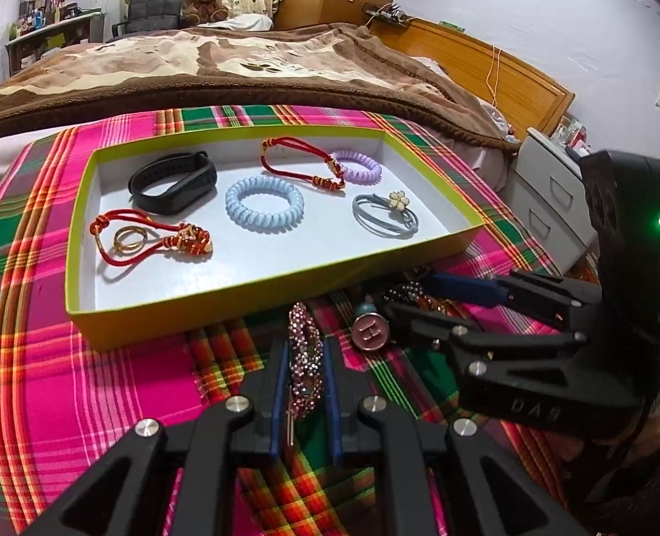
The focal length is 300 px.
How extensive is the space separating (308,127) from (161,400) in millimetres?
241

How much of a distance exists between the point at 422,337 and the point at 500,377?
0.049m

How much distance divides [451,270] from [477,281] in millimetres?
46

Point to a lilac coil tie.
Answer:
(358, 165)

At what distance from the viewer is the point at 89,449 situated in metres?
0.077

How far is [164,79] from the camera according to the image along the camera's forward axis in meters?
0.364

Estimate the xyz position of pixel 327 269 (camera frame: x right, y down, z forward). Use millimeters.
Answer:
(-1, 1, 144)

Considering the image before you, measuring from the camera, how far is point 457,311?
19.2cm

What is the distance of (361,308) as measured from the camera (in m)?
0.157

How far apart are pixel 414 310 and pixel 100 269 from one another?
0.176 meters

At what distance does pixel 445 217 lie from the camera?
0.254m

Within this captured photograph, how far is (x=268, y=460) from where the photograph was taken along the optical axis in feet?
0.212

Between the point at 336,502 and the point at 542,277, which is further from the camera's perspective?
the point at 542,277

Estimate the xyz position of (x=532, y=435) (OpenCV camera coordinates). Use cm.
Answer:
(14.0, 11.1, 14.1)

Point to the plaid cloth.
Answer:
(43, 401)

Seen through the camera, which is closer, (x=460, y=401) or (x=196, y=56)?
(x=460, y=401)

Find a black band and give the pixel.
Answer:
(173, 182)

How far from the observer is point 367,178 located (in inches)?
10.16

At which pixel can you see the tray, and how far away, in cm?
[82,247], 11.7 cm

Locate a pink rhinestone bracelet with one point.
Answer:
(305, 363)

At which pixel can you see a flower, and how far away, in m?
(384, 213), 0.238 m

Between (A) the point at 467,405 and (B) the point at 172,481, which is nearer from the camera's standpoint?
(B) the point at 172,481

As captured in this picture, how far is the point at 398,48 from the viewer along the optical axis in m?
1.454
